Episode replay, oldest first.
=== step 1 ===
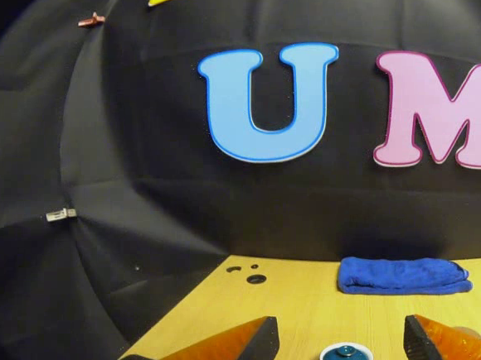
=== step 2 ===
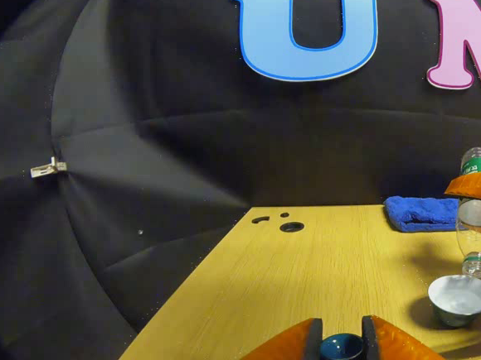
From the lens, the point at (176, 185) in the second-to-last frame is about 0.76 m away.
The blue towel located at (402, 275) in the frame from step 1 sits 0.54 m from the camera.
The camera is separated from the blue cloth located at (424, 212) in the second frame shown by 0.46 m.
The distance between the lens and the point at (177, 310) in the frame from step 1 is 0.55 m.
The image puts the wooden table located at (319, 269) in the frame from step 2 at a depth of 0.39 m.
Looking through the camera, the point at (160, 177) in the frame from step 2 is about 0.67 m away.
